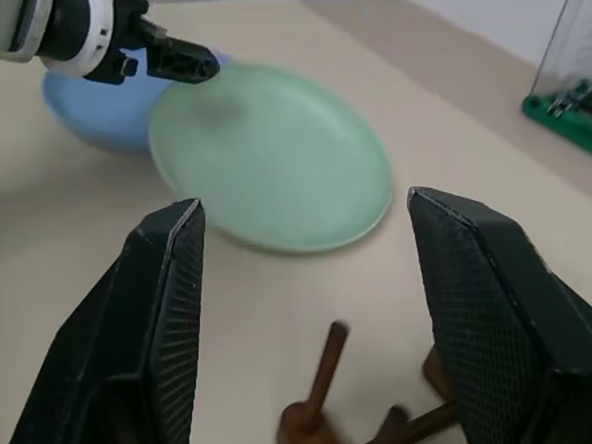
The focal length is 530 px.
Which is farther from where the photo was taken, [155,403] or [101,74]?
[101,74]

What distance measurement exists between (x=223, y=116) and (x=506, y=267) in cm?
38.2

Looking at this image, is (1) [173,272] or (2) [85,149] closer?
(1) [173,272]

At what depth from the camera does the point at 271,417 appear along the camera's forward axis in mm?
278

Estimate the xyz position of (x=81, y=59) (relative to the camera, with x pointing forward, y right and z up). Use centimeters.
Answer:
(29.5, -12.6, 9.5)

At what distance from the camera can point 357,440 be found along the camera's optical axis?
0.904ft

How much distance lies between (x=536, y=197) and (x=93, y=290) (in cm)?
47.4

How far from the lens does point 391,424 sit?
267 mm

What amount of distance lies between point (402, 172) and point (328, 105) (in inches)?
3.48

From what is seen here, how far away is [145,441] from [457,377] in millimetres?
47

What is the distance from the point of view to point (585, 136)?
1.821ft

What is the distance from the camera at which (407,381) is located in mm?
302

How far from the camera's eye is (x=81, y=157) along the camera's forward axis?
41.0cm

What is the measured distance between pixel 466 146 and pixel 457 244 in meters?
0.476

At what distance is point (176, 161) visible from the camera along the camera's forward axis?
38.1 centimetres

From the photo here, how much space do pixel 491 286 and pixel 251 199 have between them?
1.110ft

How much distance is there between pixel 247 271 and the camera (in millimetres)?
351

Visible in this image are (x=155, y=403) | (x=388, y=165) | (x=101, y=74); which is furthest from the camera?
(x=388, y=165)

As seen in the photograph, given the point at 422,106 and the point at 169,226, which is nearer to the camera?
the point at 169,226

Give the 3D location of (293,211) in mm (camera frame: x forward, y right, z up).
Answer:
(403, -2, 8)

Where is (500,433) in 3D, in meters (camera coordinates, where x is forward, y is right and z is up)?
(0.072, 0.026, -0.027)

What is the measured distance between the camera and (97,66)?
31.2 cm

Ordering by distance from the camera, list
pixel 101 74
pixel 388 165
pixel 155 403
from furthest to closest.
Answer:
pixel 388 165
pixel 101 74
pixel 155 403
